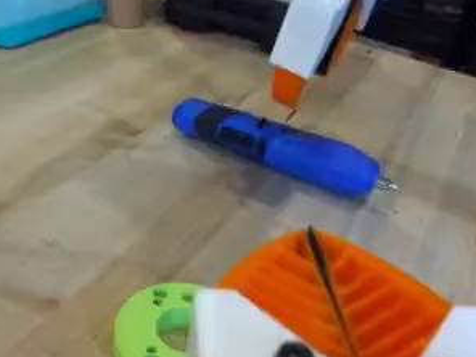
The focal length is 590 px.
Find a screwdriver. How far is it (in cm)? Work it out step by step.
Position in the image: (298, 153)
Edge pixels: (179, 105), (392, 189)
Apparent size = √((392 − 179)² + (189 − 105)²) = 229 px
Actual size ≈ 22.7 cm
Depth = focal length × actual size / apparent size = 590 × 22.7 / 229 = 58.5 cm
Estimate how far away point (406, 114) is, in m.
0.725
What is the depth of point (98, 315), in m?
0.391
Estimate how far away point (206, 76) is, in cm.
76.4
